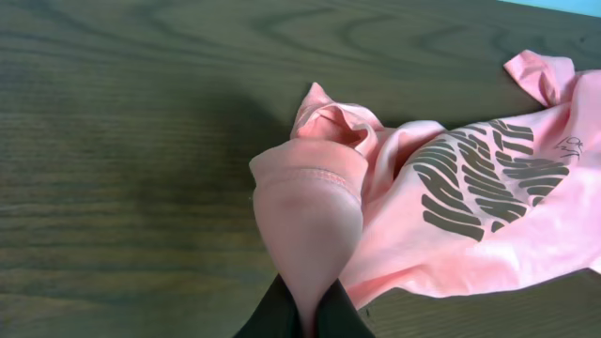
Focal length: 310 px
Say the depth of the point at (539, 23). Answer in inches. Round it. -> The distance between the lens and the point at (539, 23) is 19 inches.
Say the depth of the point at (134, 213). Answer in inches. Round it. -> The distance between the lens and the point at (134, 213) is 9 inches.
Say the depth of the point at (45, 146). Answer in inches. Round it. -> The distance between the lens and the point at (45, 146) is 9 inches.
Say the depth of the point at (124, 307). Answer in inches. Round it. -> The distance between the lens and the point at (124, 307) is 8 inches.
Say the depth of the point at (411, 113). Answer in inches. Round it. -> The distance between the lens and the point at (411, 113) is 13 inches.
